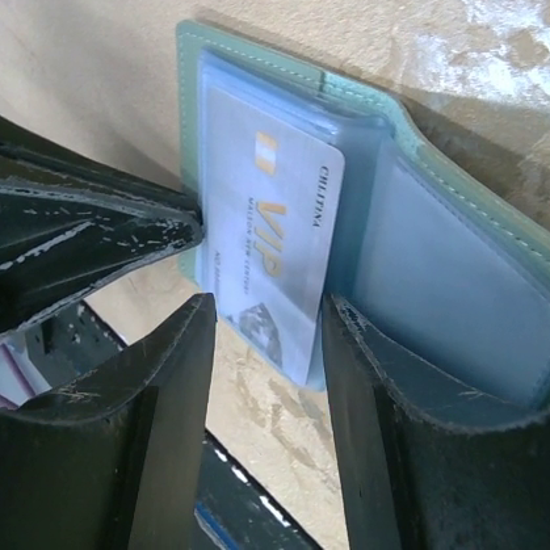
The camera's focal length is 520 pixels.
Suppose the image is mirrored across its horizontal midline. Is the card holder at column 546, row 330 then right or left of centre? Answer: right
In which direction, left or right, would the card holder at column 546, row 330 travel across the frame if it were taken away from the middle? Answer: right
